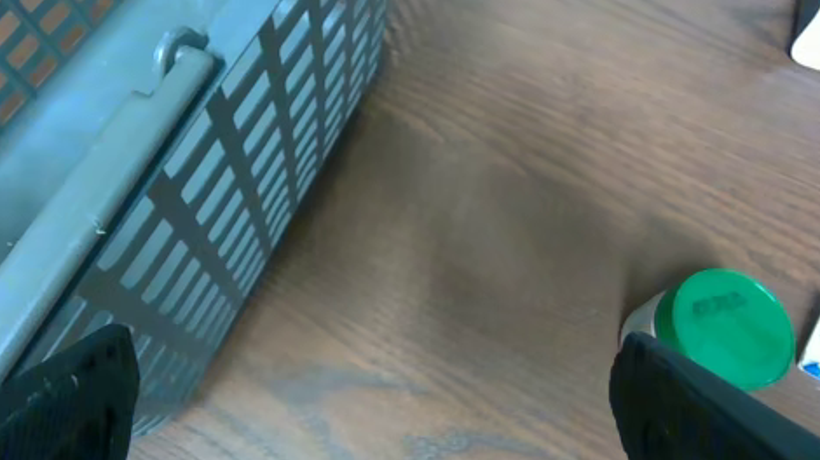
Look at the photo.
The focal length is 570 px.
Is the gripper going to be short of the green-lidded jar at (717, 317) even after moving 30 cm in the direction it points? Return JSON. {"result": false}
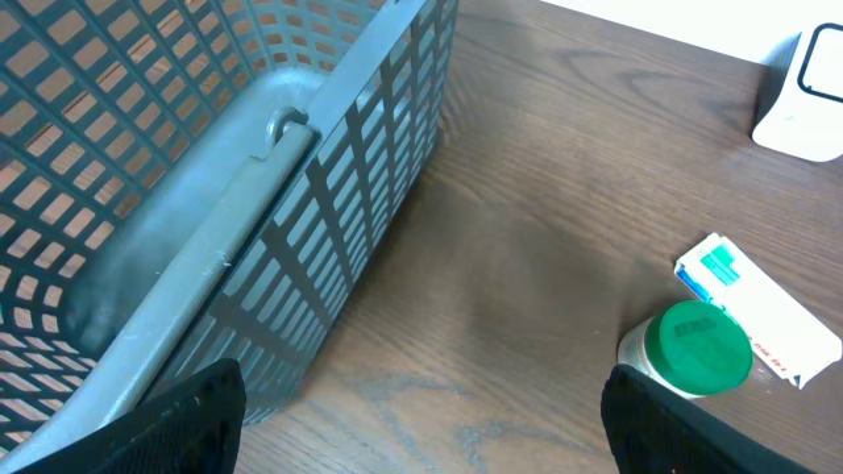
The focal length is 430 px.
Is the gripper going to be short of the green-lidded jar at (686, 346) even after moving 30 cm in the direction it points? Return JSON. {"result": false}
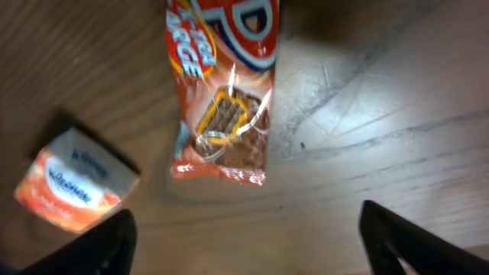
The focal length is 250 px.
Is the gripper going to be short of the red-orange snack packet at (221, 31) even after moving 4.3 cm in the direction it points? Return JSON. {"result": false}
